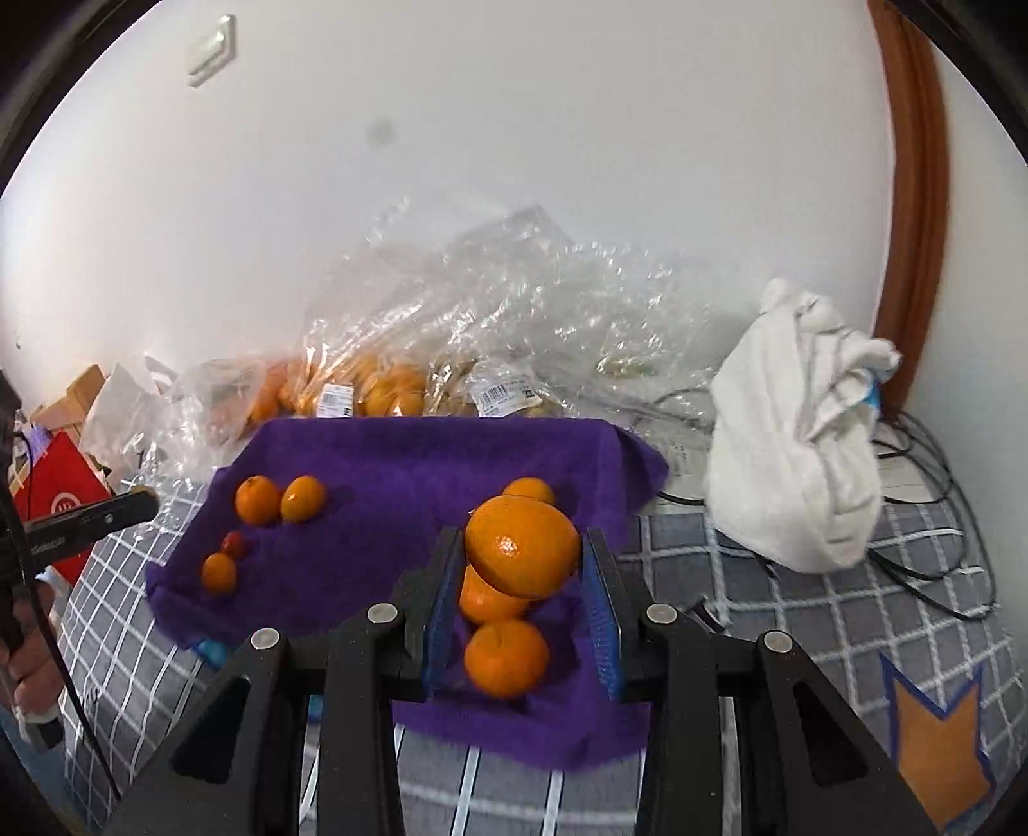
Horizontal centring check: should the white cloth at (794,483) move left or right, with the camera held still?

Left

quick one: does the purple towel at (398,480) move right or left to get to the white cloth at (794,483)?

Right

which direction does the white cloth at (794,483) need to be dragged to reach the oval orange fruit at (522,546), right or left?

Left

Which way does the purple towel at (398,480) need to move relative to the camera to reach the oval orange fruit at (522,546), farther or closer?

Closer

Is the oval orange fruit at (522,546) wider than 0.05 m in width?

No

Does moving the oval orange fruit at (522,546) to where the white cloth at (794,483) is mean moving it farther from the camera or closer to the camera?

Farther

